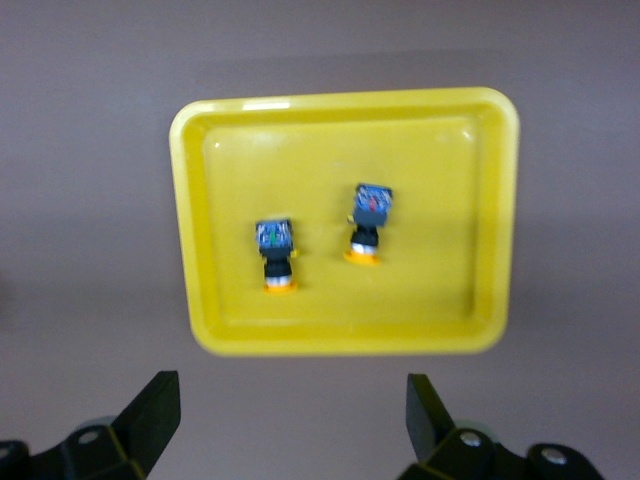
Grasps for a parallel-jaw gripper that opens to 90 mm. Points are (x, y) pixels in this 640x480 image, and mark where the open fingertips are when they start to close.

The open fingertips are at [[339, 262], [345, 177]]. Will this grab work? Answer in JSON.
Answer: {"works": false, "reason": "slips"}

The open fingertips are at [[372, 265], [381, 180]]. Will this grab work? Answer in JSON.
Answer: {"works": true}

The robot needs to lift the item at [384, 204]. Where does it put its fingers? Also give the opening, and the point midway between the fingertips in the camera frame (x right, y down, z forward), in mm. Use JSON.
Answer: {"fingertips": [[338, 218], [391, 226]], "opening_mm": 56, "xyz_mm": [44, -20, 405]}

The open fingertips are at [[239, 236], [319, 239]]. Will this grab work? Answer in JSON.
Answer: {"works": true}

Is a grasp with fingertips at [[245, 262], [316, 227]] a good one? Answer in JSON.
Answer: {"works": true}

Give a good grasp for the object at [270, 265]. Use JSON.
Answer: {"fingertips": [[255, 255], [308, 251]]}

